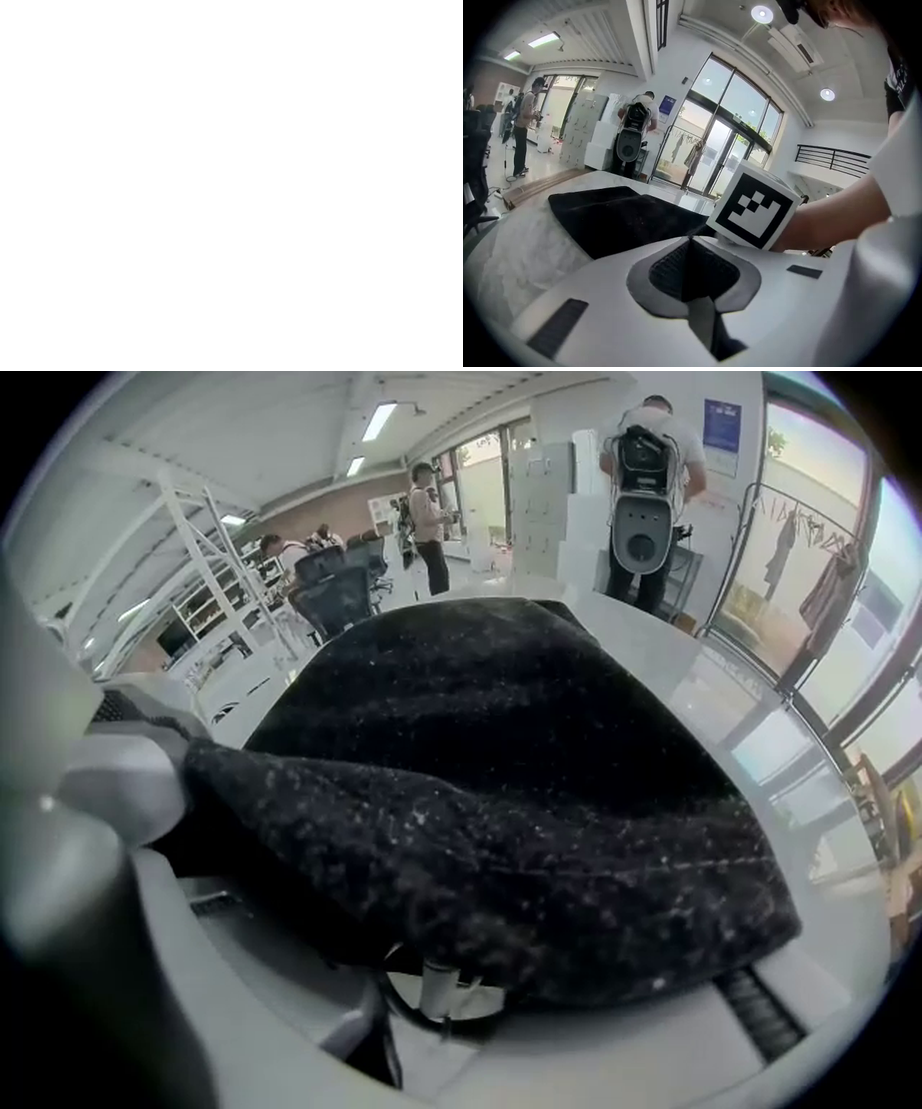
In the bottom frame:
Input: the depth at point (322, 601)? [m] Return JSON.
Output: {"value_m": 1.06}
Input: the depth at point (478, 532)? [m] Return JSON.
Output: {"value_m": 2.77}
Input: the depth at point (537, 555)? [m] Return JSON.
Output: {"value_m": 2.08}
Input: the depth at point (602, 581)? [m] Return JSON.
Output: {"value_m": 1.66}
